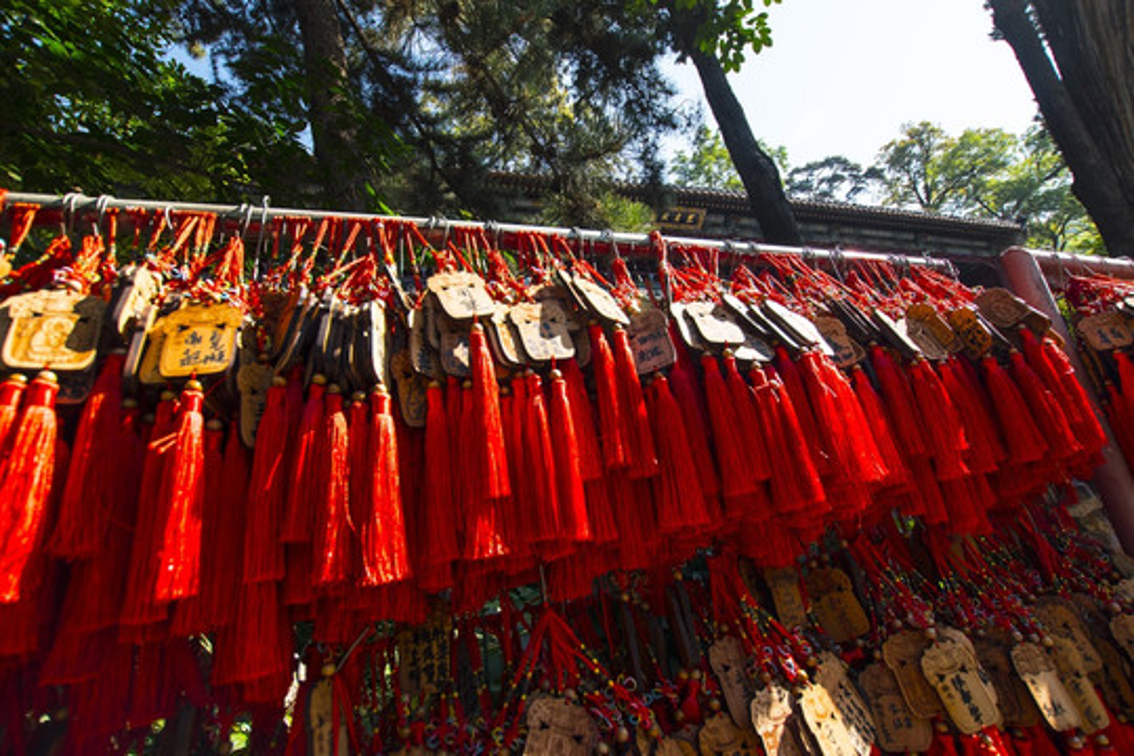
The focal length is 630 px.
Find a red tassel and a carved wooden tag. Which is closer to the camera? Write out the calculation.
Red tassel: at (183, 502), depth ≈ 38.5 cm
Carved wooden tag: at (960, 685), depth ≈ 55.7 cm
Compare the depths: 38.5 < 55.7
Answer: red tassel
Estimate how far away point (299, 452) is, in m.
0.422
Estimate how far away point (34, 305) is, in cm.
40.6
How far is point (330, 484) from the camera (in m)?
0.411
